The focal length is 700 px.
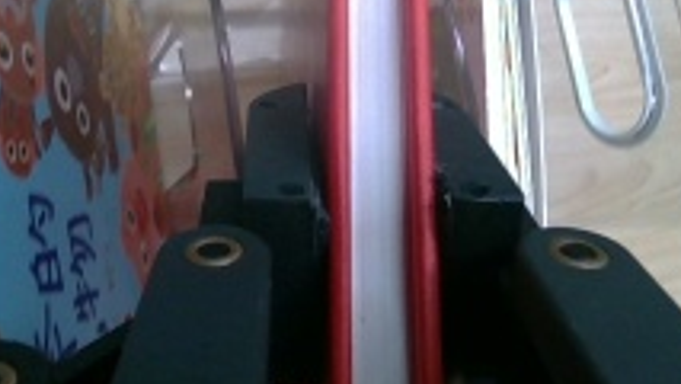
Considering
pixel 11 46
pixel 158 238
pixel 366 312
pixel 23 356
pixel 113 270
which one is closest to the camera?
pixel 23 356

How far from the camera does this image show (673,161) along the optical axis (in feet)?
0.849

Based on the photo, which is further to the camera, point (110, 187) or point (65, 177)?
point (110, 187)

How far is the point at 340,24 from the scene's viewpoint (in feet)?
0.295

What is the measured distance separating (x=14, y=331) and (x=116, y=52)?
13.7 cm

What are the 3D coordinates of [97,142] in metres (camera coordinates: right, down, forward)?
(-0.076, -0.016, 0.212)

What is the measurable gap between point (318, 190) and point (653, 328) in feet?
0.129

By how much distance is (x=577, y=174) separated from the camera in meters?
0.297

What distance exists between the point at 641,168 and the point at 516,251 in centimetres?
21.1

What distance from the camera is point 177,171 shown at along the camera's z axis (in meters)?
0.293

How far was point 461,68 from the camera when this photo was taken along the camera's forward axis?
241mm

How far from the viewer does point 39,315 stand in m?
0.153

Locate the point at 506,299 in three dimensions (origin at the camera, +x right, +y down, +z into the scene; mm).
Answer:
(19, 12, 84)

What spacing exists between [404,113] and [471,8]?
0.547 ft

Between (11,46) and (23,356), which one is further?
(11,46)

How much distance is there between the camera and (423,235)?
0.275ft

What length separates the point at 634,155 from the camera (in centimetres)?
27.2
